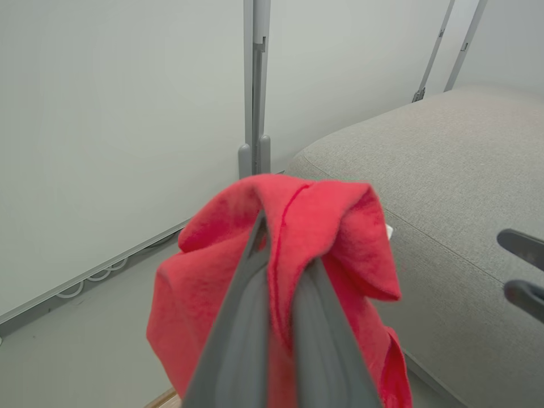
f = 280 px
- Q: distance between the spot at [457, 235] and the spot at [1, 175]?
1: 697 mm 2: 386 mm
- 1: 697 mm
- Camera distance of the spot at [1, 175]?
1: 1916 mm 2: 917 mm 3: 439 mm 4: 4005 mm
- 3: 439 mm
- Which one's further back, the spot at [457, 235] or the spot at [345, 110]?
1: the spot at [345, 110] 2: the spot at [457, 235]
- 1: the spot at [345, 110]
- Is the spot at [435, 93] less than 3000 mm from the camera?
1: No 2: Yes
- 2: Yes
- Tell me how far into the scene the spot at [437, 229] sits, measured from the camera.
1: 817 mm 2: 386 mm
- 2: 386 mm
